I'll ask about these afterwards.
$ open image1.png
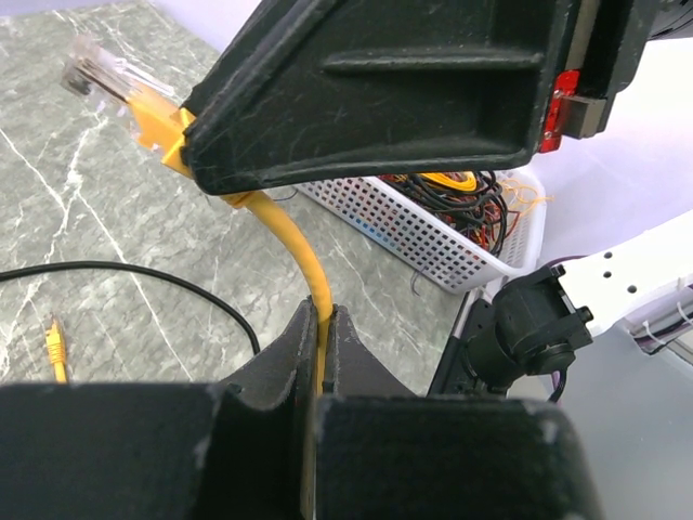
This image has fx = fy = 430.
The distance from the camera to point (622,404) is 57.3 cm.
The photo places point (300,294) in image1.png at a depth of 46.1 cm.
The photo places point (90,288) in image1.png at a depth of 37.3 cm.
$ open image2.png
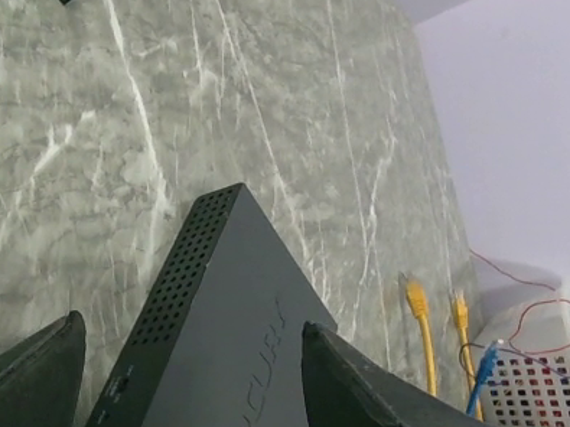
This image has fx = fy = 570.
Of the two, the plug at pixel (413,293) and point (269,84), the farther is the plug at pixel (413,293).
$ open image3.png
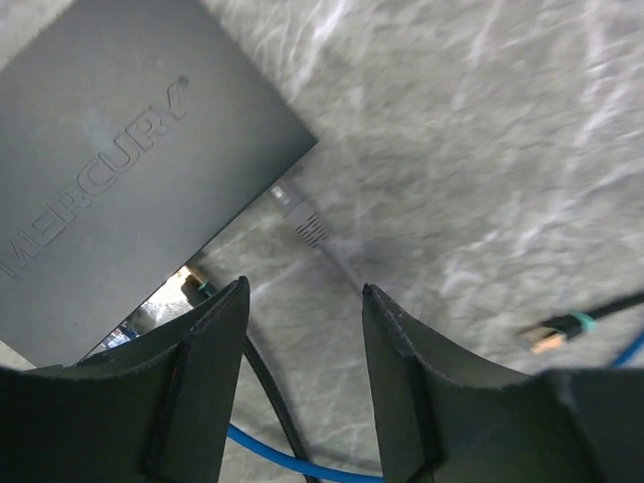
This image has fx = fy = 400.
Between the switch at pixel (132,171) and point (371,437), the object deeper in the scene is point (371,437).
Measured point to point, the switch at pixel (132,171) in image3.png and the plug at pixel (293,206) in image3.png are 7.0 cm apart.
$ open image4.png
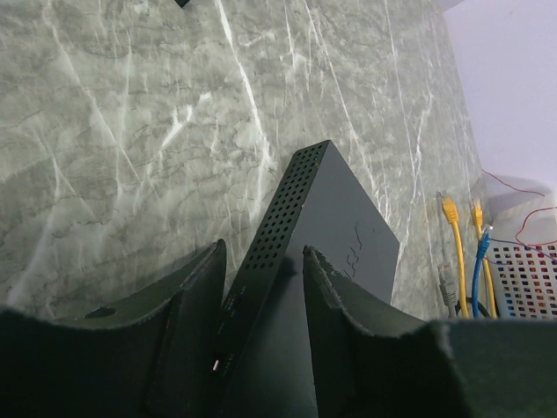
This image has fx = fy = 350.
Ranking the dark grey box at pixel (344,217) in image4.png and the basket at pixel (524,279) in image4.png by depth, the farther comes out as the basket.
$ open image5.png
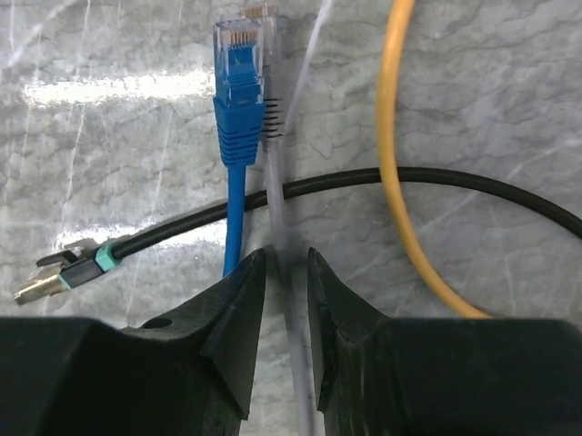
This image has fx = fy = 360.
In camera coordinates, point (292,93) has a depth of 13.4 cm.
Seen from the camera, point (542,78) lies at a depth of 13.3 cm.
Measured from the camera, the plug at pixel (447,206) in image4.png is 39.9 cm away.
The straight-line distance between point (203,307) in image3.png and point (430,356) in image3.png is 6.5 cm.
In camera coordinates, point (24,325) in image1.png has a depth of 33.3 cm.
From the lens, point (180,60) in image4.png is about 15.8 cm away.
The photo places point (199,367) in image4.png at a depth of 10.4 cm.
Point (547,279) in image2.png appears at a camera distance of 78.4 cm.
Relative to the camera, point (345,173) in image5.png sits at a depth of 14.0 cm.
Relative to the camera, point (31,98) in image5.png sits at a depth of 13.4 cm.
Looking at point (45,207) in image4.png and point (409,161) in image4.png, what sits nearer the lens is point (45,207) in image4.png.
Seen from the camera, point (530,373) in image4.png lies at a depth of 3.0 cm.
